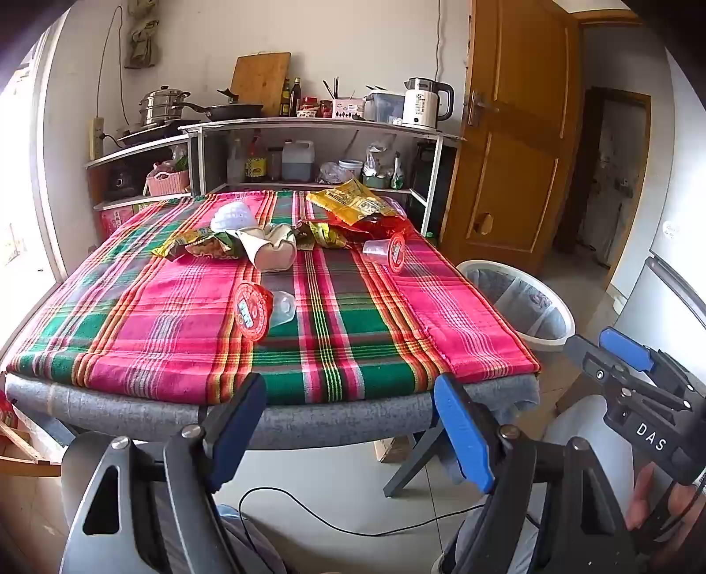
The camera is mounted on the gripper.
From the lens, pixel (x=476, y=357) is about 0.208 m away.
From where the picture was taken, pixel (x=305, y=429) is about 0.160 m away.
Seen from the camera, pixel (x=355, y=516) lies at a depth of 0.470 m.
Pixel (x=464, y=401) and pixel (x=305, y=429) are 0.110 m apart.
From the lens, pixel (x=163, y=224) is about 0.408 m away.
